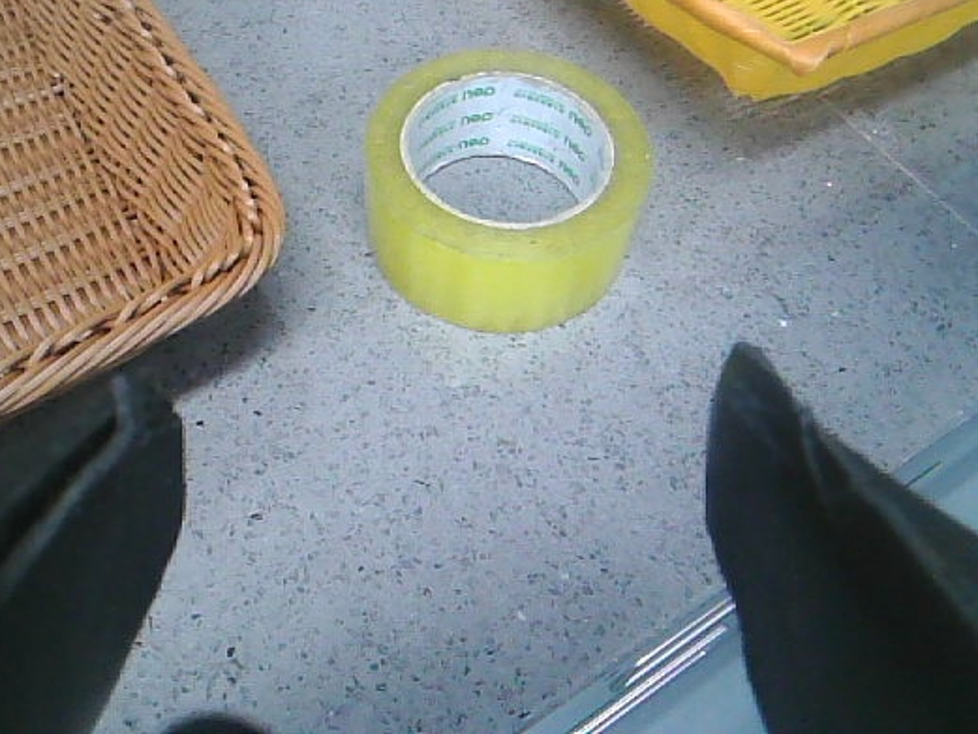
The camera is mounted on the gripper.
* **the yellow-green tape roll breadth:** 10.3 cm
